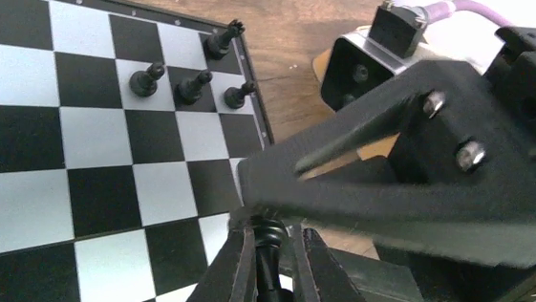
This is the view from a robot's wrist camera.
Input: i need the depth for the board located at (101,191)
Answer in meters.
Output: 0.177 m
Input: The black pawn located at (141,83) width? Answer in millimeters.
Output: 13 mm
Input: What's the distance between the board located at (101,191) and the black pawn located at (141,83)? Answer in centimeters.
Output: 6.3 cm
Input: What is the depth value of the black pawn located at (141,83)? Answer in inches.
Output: 8.2 in
